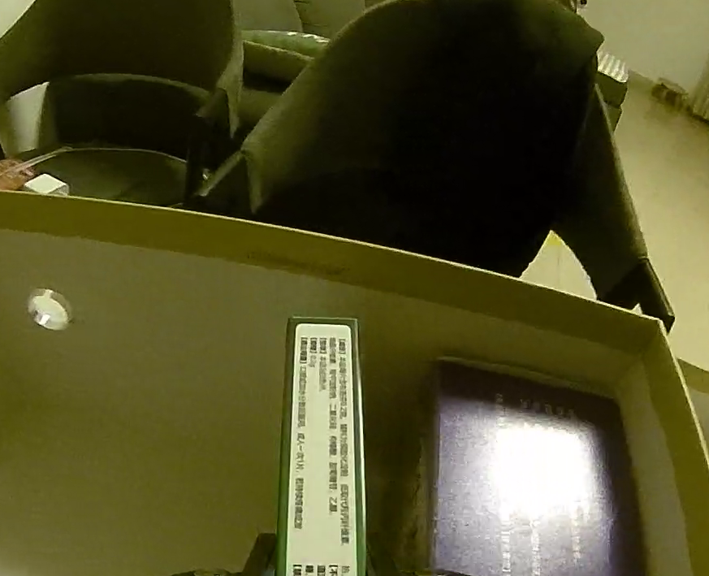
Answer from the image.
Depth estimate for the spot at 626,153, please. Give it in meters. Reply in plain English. The range from the camera to the spot at 626,153 is 2.944 m.
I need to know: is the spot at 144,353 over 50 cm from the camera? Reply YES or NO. NO
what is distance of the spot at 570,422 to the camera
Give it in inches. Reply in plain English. The distance from the camera to the spot at 570,422 is 7.0 in.
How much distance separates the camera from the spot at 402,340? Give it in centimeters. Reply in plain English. The spot at 402,340 lies at roughly 19.3 cm from the camera.
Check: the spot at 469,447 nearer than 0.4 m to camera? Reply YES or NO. YES
